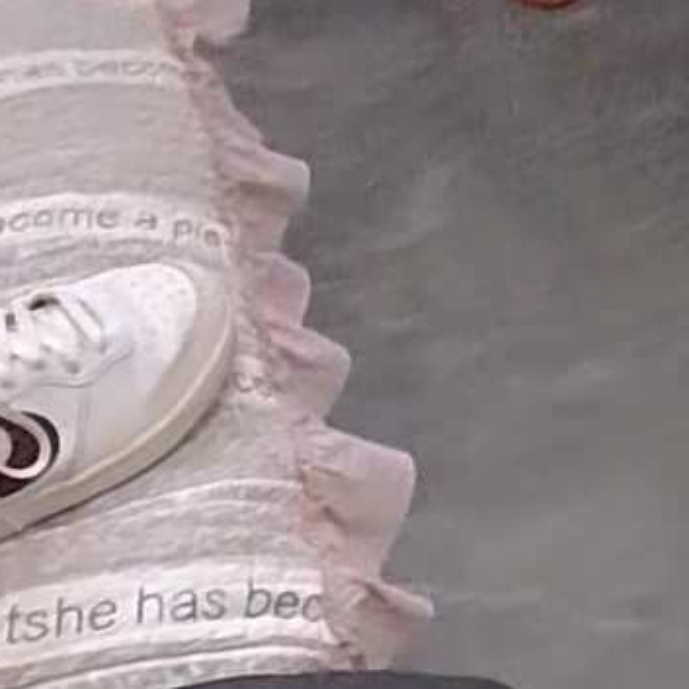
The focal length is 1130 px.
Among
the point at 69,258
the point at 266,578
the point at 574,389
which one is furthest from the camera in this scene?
the point at 574,389

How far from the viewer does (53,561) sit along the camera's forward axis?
49.2 centimetres

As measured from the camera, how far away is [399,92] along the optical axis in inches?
59.16

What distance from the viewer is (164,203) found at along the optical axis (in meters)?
0.677

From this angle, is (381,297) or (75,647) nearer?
(75,647)

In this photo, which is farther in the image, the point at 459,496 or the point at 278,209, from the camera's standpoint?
the point at 459,496

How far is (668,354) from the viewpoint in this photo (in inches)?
45.82

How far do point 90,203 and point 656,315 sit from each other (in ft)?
2.365

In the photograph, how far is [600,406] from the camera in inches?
44.39

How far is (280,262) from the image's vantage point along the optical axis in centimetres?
71.8

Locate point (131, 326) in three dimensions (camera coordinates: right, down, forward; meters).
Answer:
(-0.101, -0.008, 0.538)

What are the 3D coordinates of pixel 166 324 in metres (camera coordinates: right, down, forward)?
(-0.085, -0.009, 0.543)

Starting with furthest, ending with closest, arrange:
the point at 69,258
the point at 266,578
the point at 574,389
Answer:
the point at 574,389
the point at 69,258
the point at 266,578

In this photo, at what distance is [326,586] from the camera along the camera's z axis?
531 mm

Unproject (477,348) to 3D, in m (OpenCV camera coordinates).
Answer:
(0.137, 0.005, 1.186)

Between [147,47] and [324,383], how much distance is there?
0.271 meters

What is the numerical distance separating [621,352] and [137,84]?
24.34 inches

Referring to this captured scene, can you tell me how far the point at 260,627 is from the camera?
0.504m

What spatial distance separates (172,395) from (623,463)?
2.142 feet

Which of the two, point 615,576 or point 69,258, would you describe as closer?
point 69,258

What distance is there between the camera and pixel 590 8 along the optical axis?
1.518m

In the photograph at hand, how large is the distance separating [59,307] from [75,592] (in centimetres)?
13.4

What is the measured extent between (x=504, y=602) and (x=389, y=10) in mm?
1087
